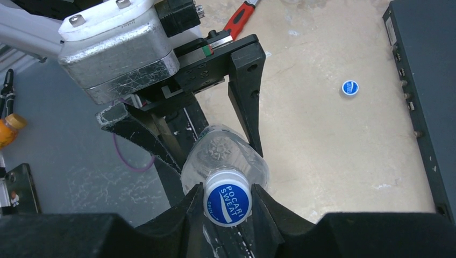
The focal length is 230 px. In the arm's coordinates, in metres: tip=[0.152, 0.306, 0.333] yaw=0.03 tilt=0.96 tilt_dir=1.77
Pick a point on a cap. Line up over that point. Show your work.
Cap: pixel (227, 204)
Going straight down, the gripper lands at: (228, 189)
Gap right in the image ~ 0.002 m
Gap up in the image ~ -0.009 m
Image right, in the arm's axes = (cos(yaw), sin(yaw)) = (cos(0.03), sin(0.03)) = (1.000, 0.030)
Image up, in the arm's axes = (-sin(yaw), cos(yaw)) = (-0.030, 1.000)
Move = gap right * image right + gap up * image up = 0.002 * (1.000, 0.030) + (-0.009) * (-0.030, 1.000) = (0.002, -0.009) m
Goal = tip + move = (0.152, 0.306) + (0.002, -0.009) = (0.154, 0.297) m
Length of the move = sqrt(0.002**2 + (-0.009)**2) = 0.009 m
Already lined up (within 0.02 m)? 0.009 < 0.02, so yes
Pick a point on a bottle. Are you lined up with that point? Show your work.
Bottle: pixel (217, 149)
Going straight down, the gripper lands at: (228, 189)
Gap right in the image ~ -0.014 m
Gap up in the image ~ 0.028 m
Image right, in the arm's axes = (cos(yaw), sin(yaw)) = (cos(0.03), sin(0.03)) = (1.000, 0.030)
Image up, in the arm's axes = (-sin(yaw), cos(yaw)) = (-0.030, 1.000)
Move = gap right * image right + gap up * image up = -0.014 * (1.000, 0.030) + 0.028 * (-0.030, 1.000) = (-0.015, 0.028) m
Goal = tip + move = (0.152, 0.306) + (-0.015, 0.028) = (0.137, 0.334) m
Length of the move = sqrt((-0.015)**2 + 0.028**2) = 0.032 m
Lined up (within 0.02 m)? 0.032 >= 0.02, so no
